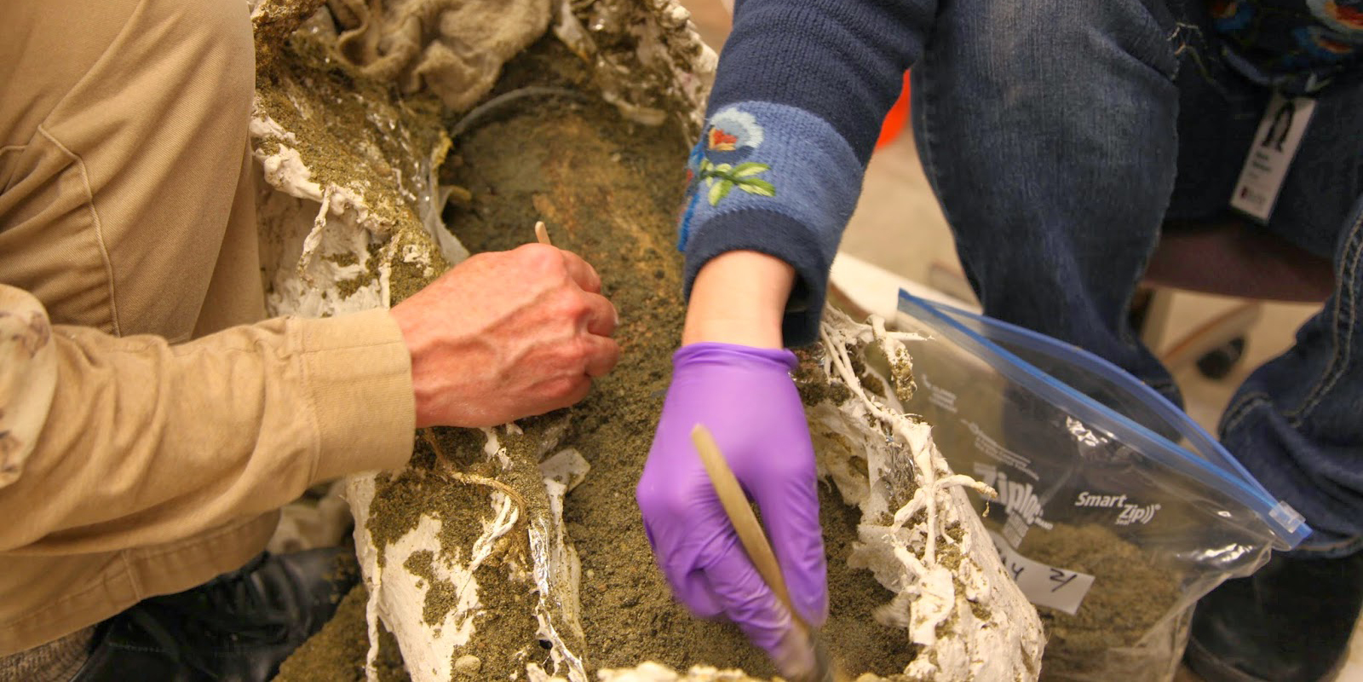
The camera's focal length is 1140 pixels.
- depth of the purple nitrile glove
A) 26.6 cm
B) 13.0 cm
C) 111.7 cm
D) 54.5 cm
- D) 54.5 cm
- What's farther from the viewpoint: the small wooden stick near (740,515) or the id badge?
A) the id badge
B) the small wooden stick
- A) the id badge
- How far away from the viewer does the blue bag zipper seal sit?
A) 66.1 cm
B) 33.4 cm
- A) 66.1 cm
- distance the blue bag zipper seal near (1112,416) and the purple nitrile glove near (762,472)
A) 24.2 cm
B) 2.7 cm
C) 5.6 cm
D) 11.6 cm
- A) 24.2 cm
